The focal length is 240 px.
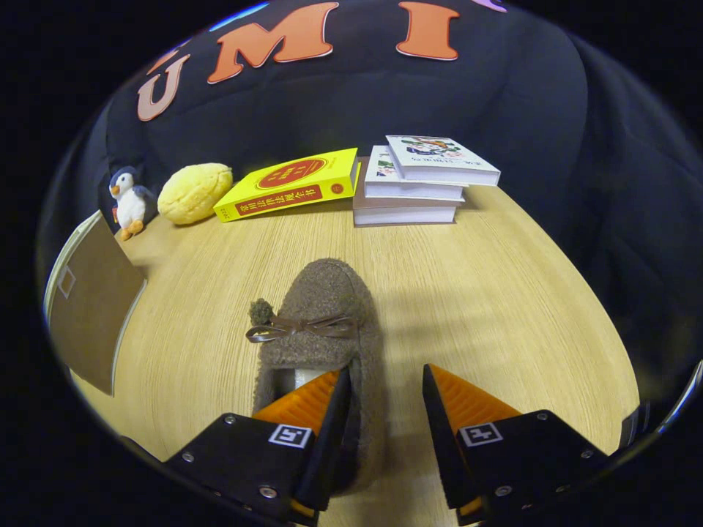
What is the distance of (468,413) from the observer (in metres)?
0.072

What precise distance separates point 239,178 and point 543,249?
30.33 inches

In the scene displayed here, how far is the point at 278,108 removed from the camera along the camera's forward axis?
47.7cm

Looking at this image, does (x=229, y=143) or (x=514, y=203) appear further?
(x=229, y=143)

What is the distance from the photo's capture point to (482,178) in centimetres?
32.0

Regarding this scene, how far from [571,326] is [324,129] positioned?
674mm

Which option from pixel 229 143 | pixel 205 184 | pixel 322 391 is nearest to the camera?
pixel 322 391

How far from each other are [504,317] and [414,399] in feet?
0.446

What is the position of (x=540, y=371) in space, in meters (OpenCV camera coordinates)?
(0.169, 0.115, 0.148)

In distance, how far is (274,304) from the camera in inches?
10.15

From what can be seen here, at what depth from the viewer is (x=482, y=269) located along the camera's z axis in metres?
0.266

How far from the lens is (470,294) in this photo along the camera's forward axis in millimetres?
239

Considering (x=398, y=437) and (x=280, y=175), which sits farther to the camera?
(x=280, y=175)

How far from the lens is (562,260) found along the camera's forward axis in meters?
0.252

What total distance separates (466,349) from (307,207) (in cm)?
36.0

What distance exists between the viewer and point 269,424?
67 mm

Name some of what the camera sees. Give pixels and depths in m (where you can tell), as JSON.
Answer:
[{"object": "table", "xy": [483, 293], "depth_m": 0.238}, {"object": "shoe", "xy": [319, 322], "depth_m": 0.153}, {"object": "penguin", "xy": [126, 201]}, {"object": "box", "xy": [92, 304]}, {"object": "yellow plush", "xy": [193, 192], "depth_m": 0.369}, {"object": "books", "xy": [417, 173], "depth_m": 0.320}]

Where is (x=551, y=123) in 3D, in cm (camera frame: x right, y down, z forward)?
(56.0, -50.3, 39.7)
